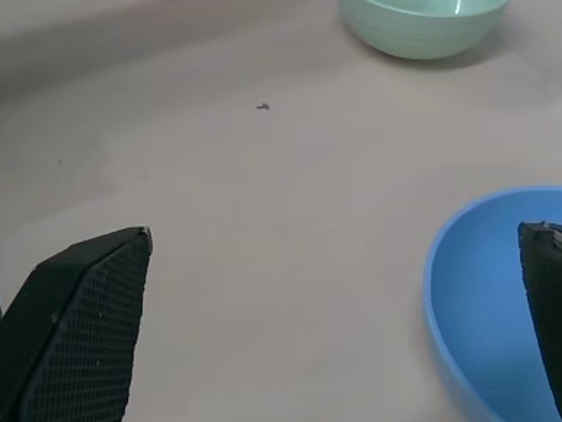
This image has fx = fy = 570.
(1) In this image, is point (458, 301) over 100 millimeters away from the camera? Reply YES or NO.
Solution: YES.
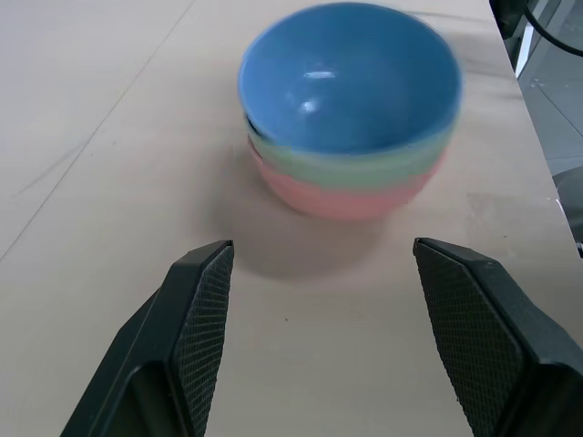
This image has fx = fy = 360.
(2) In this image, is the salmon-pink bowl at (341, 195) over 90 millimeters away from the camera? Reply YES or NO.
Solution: YES.
